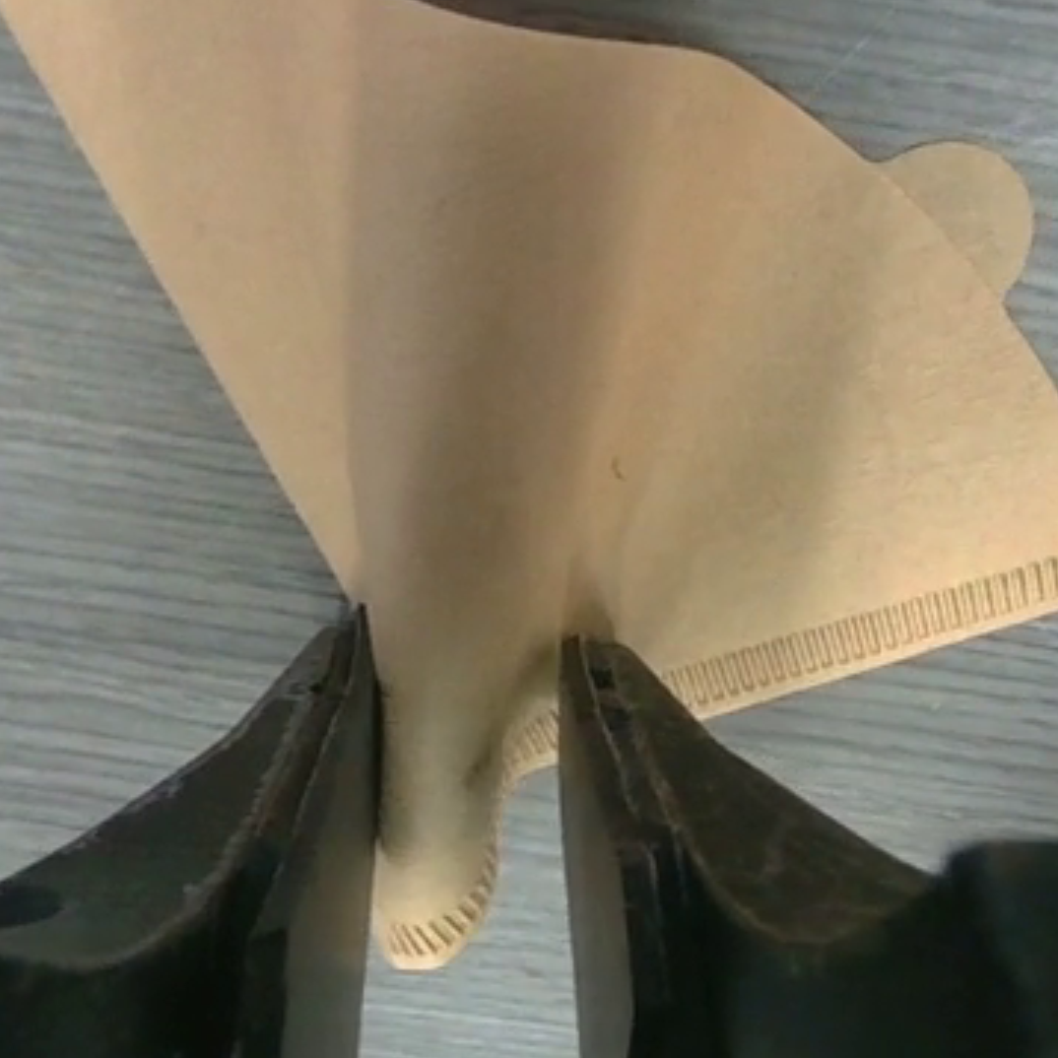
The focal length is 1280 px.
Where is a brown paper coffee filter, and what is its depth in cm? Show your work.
Position in the image: (636, 385)
Edge pixels: (263, 455), (903, 194)
Apparent span = √((903 − 263)² + (455 − 194)²) = 691 px
True span ≈ 7.1 cm
Depth = focal length × true span / apparent span = 1280 × 7.1 / 691 = 13.2 cm
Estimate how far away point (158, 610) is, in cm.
15.0
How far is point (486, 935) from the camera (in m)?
0.17
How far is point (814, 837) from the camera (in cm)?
8.5
